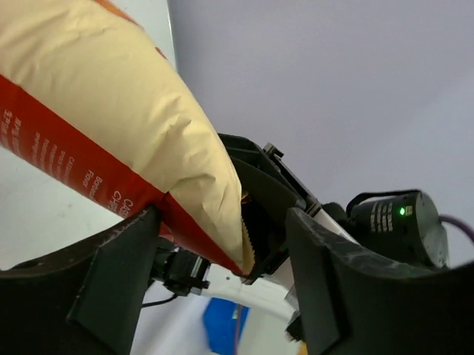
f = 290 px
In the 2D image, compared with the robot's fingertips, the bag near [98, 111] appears higher.
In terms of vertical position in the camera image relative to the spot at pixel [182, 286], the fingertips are further up.
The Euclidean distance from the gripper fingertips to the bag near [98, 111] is 0.07 m.
